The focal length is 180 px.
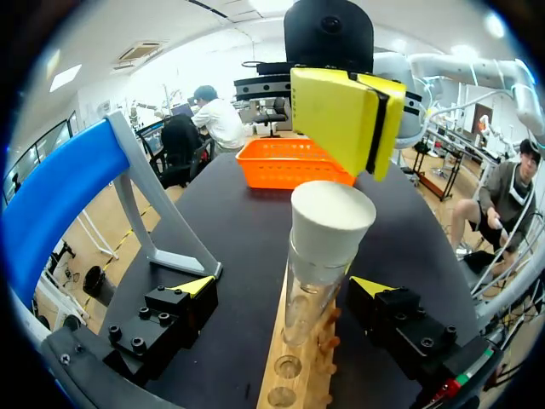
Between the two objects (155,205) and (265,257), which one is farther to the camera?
(265,257)

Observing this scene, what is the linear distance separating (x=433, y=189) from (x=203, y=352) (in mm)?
2640

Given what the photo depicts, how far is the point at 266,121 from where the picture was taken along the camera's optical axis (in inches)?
98.75

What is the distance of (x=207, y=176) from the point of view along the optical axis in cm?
53.5

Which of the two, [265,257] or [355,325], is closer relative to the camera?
[355,325]

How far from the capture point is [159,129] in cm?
227.3

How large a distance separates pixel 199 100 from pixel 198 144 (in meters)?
0.681

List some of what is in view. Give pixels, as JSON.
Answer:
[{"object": "white stopper", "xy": [331, 218]}, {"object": "test tube", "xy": [309, 290]}]

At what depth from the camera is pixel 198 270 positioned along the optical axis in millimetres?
266

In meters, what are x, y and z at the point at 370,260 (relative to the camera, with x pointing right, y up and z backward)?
(0.153, -0.081, -0.278)

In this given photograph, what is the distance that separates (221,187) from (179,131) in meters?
0.906

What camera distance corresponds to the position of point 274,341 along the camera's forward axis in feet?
0.589

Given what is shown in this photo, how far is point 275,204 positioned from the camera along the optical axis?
405 millimetres

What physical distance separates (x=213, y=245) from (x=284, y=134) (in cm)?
342.5

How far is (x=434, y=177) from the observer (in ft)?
6.816

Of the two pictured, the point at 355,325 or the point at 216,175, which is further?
the point at 216,175

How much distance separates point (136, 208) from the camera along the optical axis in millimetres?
215

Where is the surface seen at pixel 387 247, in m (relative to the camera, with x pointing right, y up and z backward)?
(0.198, -0.064, -0.293)
